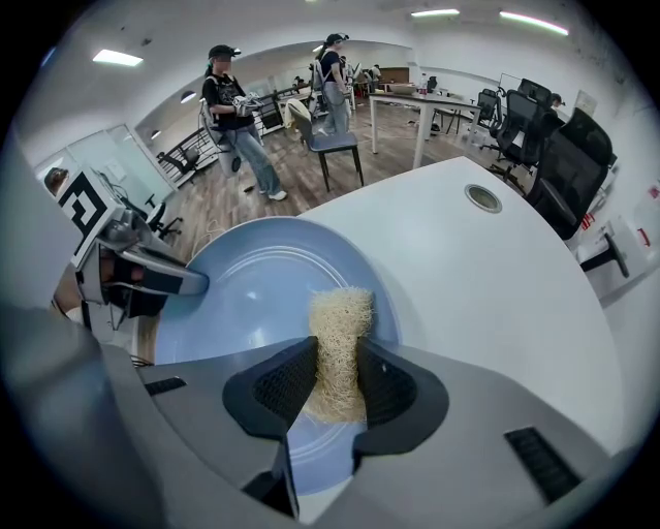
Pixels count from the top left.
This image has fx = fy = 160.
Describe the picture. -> A gripper holds a tan loofah over a blue plate at a white table, with people and chairs in an office behind.
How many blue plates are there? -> There is one blue plate.
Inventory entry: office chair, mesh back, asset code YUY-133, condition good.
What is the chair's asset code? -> The chair's asset code is YUY-133.
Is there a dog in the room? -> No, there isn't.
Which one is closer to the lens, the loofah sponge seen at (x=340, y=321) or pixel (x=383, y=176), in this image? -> the loofah sponge seen at (x=340, y=321)
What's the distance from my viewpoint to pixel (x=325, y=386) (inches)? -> approximately 3.7in
